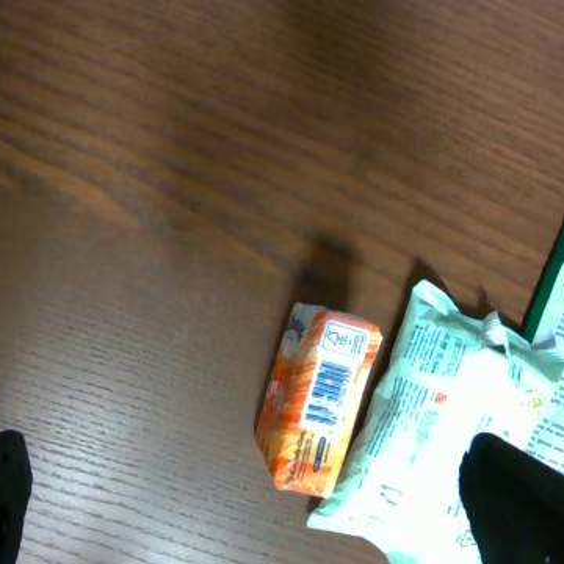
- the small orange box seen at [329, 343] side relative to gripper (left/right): right
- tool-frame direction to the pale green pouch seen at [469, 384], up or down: down
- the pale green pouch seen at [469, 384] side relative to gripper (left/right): right
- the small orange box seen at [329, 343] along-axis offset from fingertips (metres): 0.101
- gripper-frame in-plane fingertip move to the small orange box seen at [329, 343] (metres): right 0.035 / down 0.039
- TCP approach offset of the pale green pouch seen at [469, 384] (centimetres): 11.9
